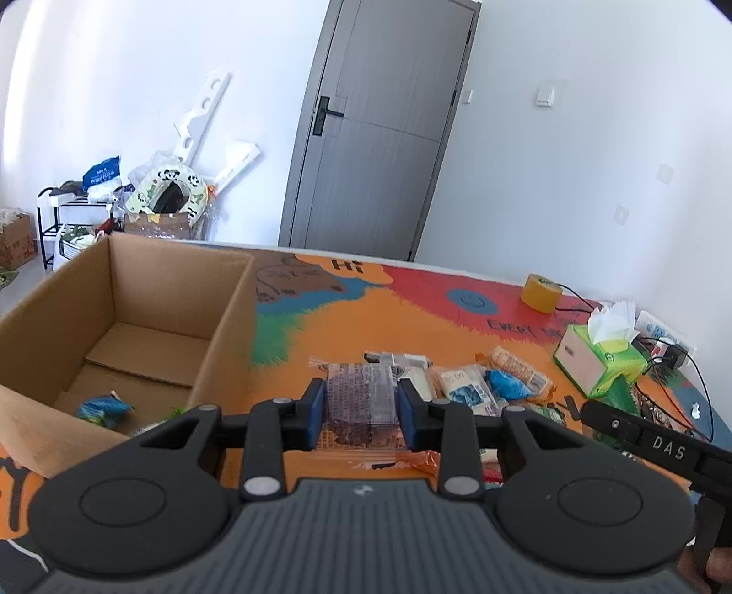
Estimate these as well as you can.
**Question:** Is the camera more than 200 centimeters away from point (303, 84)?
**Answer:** nope

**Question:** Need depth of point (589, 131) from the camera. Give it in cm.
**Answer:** Somewhere near 83.1 centimeters.

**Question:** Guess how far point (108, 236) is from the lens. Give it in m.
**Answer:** Looks like 0.246 meters.

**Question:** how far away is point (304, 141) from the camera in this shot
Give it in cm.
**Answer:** Close to 168.0 centimeters.

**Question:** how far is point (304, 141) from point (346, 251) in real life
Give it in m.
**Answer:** It's about 0.714 meters.

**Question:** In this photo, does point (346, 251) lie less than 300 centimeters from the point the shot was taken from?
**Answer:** yep

